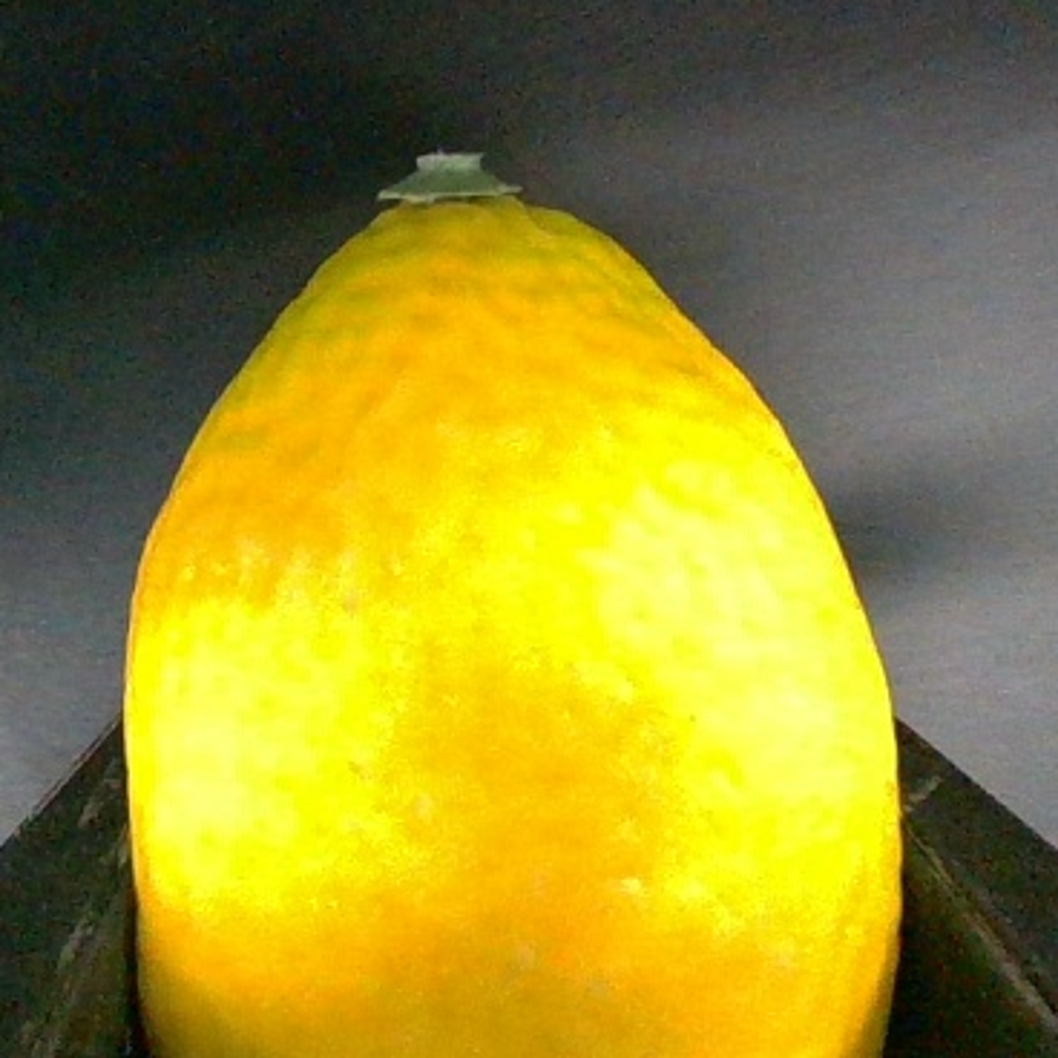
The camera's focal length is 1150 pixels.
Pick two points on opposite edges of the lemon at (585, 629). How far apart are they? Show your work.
Physical span ≈ 4.7 cm
Edges: (130, 629), (869, 629)
Span in pixels = 869 - 130 = 739 px
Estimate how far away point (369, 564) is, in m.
0.065
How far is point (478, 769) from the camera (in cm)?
6.2
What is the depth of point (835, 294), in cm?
13.6
